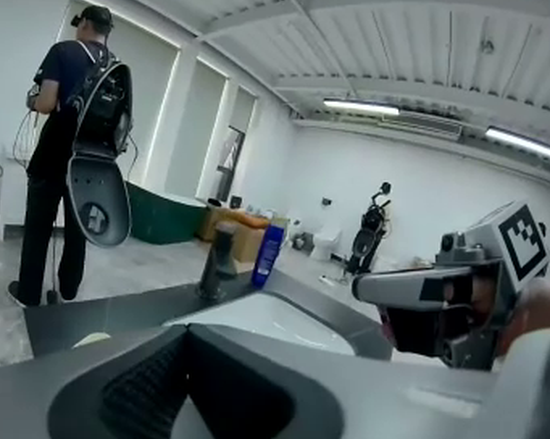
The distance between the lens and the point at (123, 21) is 1.99 m.
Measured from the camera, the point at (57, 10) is 1.29 m away.
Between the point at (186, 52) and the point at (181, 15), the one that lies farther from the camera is the point at (186, 52).
